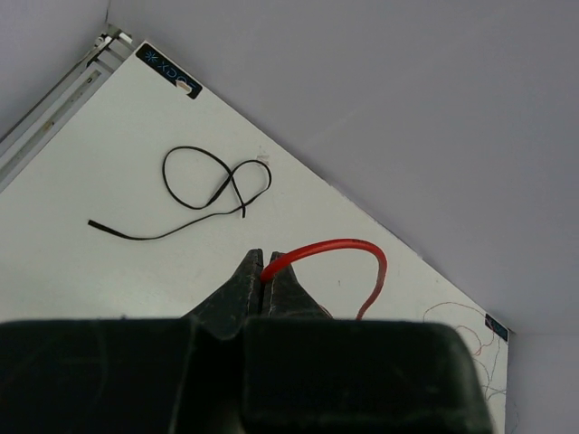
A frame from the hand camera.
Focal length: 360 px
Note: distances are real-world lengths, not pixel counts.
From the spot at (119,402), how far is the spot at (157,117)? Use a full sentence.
In the real scene, the spot at (119,402) and the spot at (157,117) are separated by 57.9 cm, point to point.

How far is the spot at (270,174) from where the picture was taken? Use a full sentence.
From the viewpoint of this photo, the spot at (270,174) is 64.5 cm away.

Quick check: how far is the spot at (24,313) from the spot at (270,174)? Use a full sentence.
The spot at (24,313) and the spot at (270,174) are 41.3 cm apart.

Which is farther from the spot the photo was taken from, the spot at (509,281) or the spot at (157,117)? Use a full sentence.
From the camera's viewpoint, the farther of the spot at (509,281) and the spot at (157,117) is the spot at (509,281).

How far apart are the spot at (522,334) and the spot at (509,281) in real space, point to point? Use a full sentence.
From the spot at (522,334) to the spot at (509,281) it is 29.2 cm.

